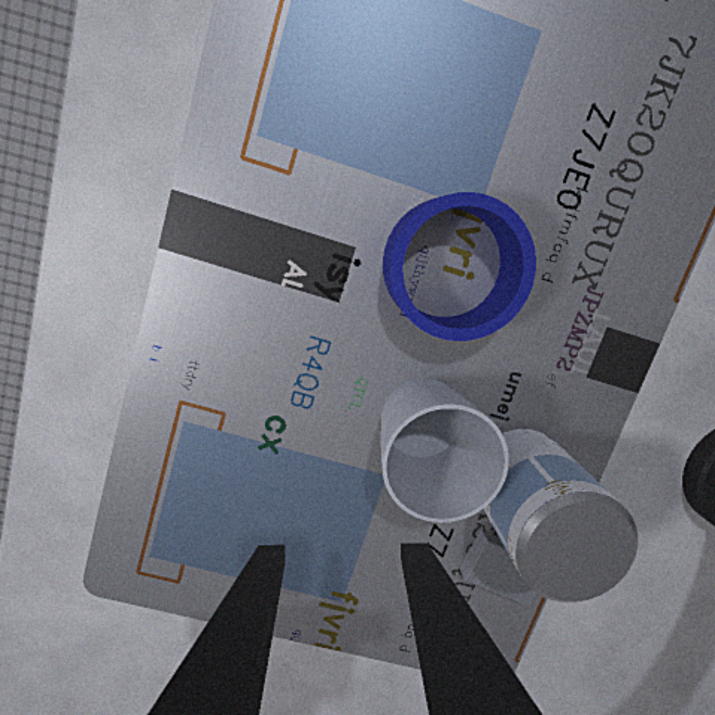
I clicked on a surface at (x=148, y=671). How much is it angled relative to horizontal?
0 degrees

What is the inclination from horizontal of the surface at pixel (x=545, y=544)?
0 degrees

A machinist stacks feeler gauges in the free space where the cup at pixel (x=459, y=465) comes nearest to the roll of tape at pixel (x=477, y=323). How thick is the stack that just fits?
0.03 m

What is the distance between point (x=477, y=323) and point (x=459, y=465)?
0.11 m

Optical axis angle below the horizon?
76 degrees

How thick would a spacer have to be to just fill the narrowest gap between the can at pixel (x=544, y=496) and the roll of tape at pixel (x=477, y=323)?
0.09 m

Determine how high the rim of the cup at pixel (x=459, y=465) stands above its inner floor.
0.08 m

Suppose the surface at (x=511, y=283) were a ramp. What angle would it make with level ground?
89 degrees

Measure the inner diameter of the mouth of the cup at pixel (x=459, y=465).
0.07 m

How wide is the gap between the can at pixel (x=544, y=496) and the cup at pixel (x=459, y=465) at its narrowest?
0.01 m

